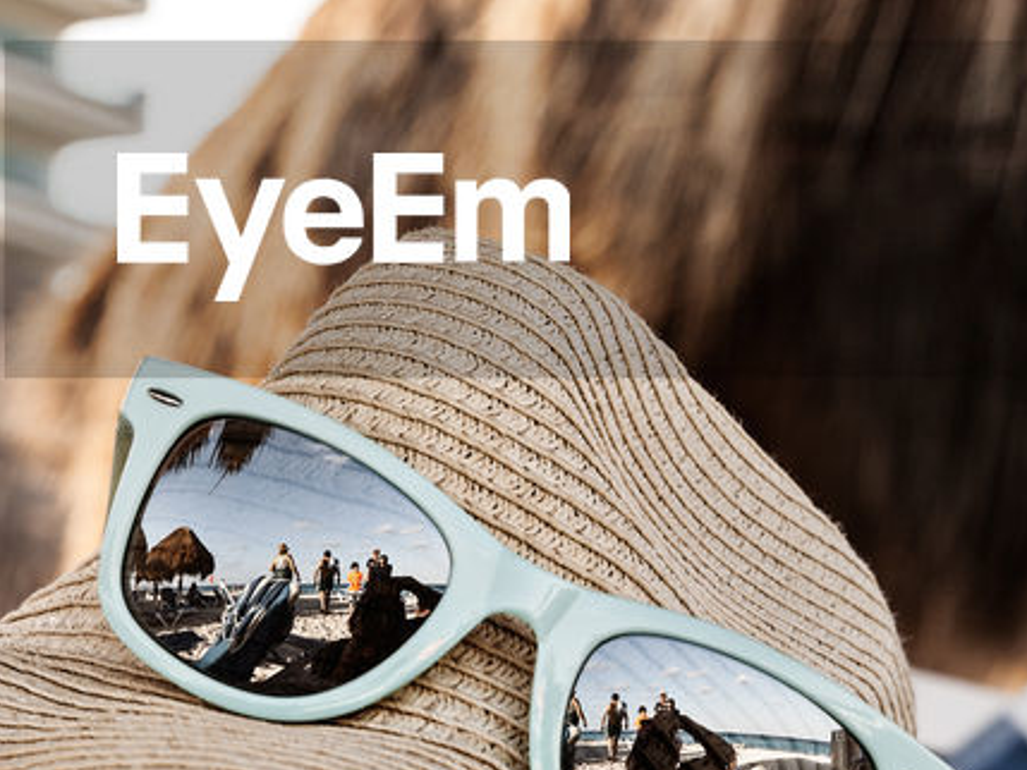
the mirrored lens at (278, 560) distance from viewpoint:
20.8in
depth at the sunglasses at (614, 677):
20.6in
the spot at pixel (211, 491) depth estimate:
21.1in
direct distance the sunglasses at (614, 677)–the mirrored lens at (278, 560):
2.2in
